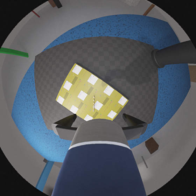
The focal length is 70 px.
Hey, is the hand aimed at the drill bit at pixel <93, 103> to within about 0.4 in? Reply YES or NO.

NO

